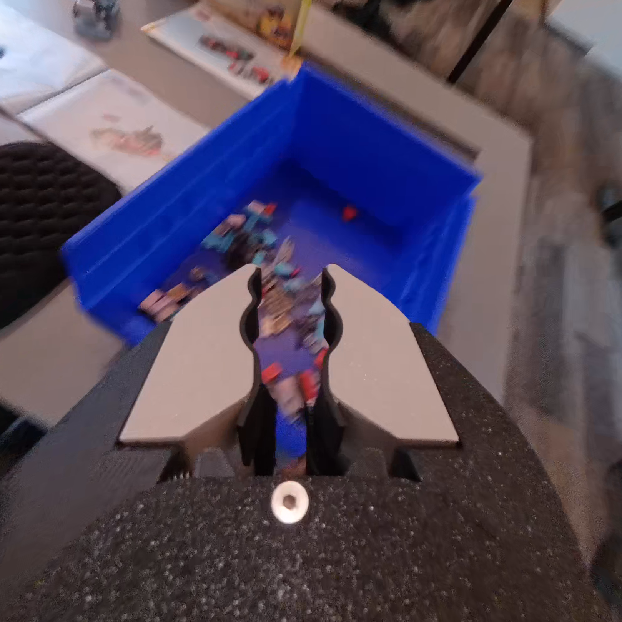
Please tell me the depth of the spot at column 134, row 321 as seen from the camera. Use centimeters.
Around 20.5 centimeters.
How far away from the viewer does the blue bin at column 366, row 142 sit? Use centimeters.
Around 32.0 centimeters.
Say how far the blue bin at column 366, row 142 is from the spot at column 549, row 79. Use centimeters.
Around 359.3 centimeters.
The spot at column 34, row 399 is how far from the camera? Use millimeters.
Around 213 millimeters.
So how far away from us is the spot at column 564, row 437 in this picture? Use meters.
Around 1.258 meters.
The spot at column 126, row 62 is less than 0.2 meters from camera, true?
Nope.
